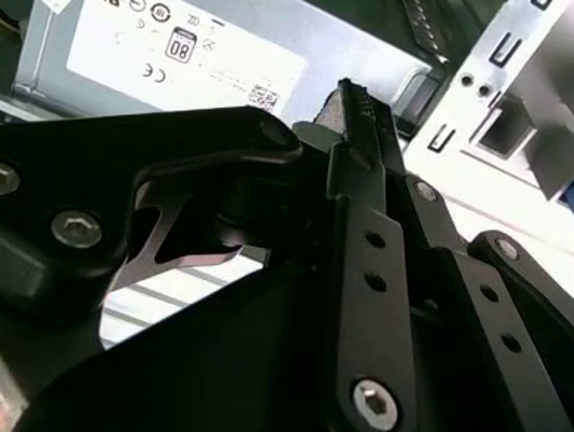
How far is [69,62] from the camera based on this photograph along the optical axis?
0.684ft

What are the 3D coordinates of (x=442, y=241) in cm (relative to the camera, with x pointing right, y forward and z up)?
(2.9, 10.8, -0.5)

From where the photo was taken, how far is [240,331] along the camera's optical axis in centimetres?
7.8

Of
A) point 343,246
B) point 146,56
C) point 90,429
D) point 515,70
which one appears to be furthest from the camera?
point 146,56

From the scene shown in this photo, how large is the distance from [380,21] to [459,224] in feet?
0.846

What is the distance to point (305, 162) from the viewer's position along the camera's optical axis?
115mm

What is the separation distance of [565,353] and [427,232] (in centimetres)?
3.1

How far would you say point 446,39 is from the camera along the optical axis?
0.759ft

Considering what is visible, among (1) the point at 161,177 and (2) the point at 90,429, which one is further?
(1) the point at 161,177

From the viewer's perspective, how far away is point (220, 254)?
11.5 centimetres

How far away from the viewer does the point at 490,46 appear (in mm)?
180

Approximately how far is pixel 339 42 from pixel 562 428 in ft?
0.500

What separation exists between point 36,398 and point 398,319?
0.044m

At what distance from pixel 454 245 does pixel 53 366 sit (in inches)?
2.81

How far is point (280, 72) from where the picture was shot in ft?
0.672

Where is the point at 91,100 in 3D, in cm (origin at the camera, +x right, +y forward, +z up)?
(-7.3, 21.7, 4.3)

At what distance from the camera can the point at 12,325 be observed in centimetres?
7.3

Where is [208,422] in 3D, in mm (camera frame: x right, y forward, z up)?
(-8, 65, -22)

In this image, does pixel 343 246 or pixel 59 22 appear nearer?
pixel 343 246

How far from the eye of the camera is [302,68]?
8.01 inches

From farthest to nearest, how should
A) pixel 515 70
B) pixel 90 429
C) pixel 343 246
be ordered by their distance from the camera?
1. pixel 515 70
2. pixel 343 246
3. pixel 90 429

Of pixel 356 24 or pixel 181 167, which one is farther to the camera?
pixel 356 24

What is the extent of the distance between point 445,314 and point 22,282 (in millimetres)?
61
